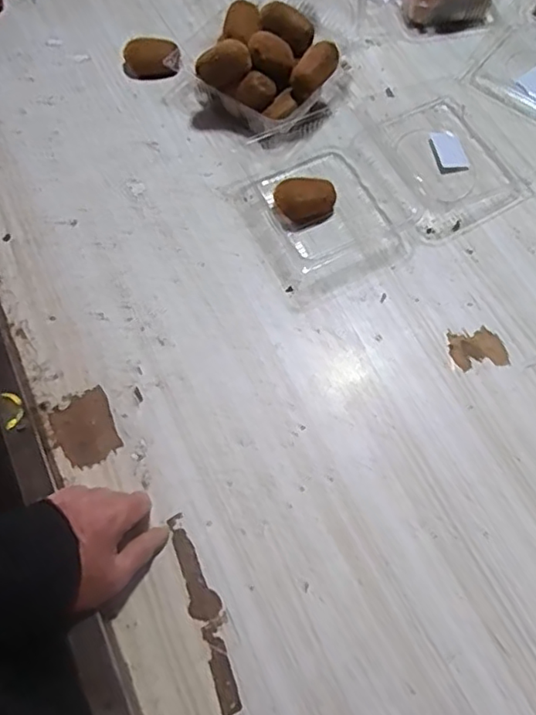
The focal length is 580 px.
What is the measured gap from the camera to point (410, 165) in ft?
2.445

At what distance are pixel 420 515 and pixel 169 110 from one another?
23.89 inches

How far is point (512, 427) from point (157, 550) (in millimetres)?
377

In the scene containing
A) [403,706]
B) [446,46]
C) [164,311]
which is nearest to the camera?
[403,706]

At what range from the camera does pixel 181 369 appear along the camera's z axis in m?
0.649

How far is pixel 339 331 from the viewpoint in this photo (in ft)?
2.151

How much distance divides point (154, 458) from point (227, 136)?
1.405ft

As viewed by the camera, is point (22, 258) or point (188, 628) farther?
point (22, 258)

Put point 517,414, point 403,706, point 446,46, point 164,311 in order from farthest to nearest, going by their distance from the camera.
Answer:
point 446,46 → point 164,311 → point 517,414 → point 403,706

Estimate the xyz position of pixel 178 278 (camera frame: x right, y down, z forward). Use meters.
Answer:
(-0.104, -0.093, 0.690)

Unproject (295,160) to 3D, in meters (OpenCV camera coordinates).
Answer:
(0.036, -0.258, 0.749)

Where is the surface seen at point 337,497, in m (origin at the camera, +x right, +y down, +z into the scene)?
(0.071, 0.139, 0.588)

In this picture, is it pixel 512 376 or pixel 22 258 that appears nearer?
pixel 512 376

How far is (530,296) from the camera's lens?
0.659 m

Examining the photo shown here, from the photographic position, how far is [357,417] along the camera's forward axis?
617 mm

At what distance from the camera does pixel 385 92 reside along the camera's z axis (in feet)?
2.543

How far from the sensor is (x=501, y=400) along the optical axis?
61.2 centimetres

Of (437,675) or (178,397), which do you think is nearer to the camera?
(437,675)

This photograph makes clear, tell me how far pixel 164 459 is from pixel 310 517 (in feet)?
0.519

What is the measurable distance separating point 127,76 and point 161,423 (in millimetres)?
512

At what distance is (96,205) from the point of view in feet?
2.416

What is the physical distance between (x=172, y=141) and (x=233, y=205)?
5.15 inches

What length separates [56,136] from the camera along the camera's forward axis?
787 mm
